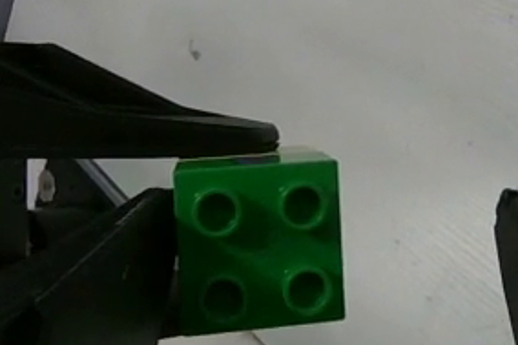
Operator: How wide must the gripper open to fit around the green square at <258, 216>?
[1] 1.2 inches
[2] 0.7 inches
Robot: 1
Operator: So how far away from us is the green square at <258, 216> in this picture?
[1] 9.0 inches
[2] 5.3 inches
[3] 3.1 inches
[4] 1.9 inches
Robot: 2
